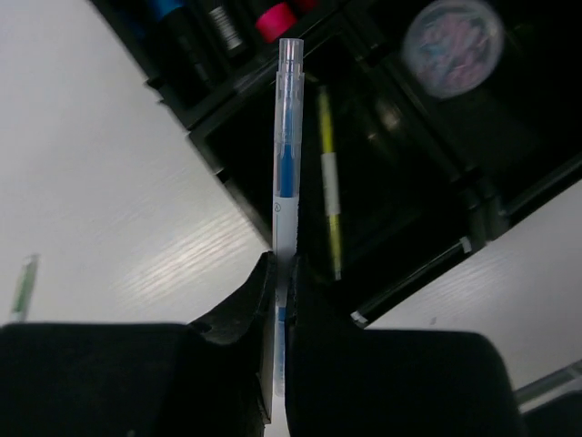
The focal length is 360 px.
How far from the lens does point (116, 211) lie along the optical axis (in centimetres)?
31.1

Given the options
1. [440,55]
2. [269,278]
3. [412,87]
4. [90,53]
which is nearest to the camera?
[269,278]

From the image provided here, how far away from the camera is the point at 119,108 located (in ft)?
0.997

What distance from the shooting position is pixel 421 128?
0.207 meters

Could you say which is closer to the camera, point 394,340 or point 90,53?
point 394,340

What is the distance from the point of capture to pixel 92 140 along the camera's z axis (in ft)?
1.013

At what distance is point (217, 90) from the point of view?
21.8 centimetres

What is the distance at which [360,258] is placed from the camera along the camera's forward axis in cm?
29.3

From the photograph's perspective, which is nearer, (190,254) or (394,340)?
(394,340)

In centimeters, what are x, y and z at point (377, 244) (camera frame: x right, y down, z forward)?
(6.4, 2.3, 29.1)

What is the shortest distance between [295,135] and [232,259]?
199 millimetres

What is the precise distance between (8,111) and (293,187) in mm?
329

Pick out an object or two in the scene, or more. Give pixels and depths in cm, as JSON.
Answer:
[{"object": "black organiser tray", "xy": [214, 150], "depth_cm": 22.1}, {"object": "tape roll", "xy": [452, 35], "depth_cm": 23.4}, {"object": "yellow pen", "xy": [327, 182], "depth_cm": 28.7}]

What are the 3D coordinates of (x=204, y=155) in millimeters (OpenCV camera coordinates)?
(-59, -37, 220)

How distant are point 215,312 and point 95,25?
0.321 metres

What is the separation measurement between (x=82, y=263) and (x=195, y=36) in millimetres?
220

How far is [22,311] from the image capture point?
0.327 m

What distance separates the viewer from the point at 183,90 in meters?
0.239
